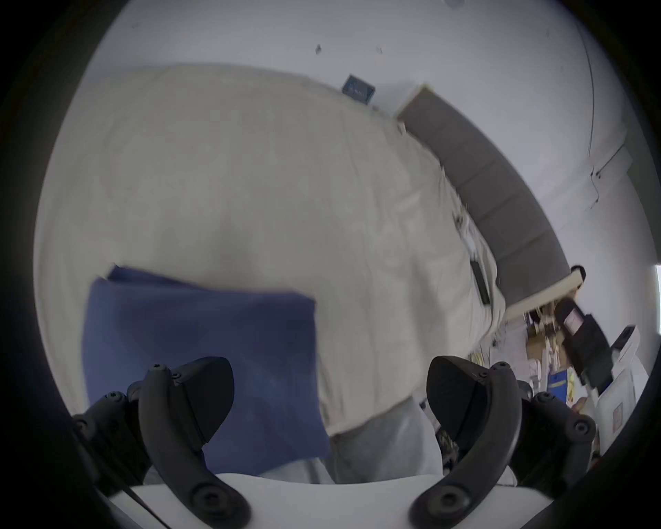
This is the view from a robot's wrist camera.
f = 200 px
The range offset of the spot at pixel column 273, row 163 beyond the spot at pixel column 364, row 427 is 2 inches.
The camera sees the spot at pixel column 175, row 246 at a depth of 6 inches.
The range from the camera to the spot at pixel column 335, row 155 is 14 inches.
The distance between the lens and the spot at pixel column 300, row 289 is 8 inches.
